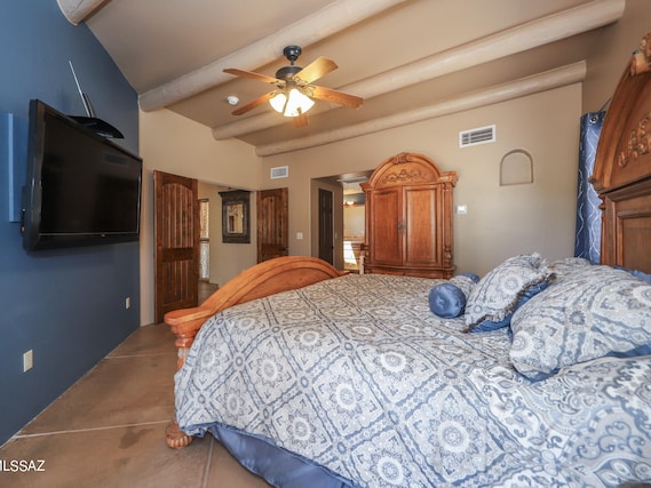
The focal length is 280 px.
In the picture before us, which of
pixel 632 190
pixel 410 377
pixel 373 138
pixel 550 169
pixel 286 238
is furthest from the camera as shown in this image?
pixel 286 238

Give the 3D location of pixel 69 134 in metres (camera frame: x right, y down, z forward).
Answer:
(-1.67, -0.71, 1.69)

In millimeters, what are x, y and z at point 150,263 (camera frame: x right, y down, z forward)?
(-2430, 271, 3660)

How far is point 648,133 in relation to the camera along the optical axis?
1.25 metres

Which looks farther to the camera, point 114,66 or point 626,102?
point 114,66

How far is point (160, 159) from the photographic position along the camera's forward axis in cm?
378

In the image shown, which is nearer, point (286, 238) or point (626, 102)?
point (626, 102)

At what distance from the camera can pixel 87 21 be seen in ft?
7.48

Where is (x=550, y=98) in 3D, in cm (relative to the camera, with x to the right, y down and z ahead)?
(263, -171, 339)

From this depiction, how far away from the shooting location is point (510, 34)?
255cm

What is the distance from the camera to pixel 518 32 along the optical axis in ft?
8.27

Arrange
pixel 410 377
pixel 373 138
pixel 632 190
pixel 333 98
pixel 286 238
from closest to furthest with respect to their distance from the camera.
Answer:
pixel 410 377
pixel 632 190
pixel 333 98
pixel 373 138
pixel 286 238

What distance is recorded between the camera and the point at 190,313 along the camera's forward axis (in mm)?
1403

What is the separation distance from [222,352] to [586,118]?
3216 mm

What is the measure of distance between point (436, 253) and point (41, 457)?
3741 millimetres

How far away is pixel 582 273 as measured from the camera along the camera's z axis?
1189 millimetres

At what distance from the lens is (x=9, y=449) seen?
1.41 metres

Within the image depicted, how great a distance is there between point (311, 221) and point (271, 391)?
4275 millimetres

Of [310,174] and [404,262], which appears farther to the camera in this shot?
[310,174]

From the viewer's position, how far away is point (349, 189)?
8791 millimetres

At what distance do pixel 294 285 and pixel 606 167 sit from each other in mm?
2055

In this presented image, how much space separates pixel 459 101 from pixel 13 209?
4476 millimetres

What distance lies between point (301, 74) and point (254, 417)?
2.39 meters
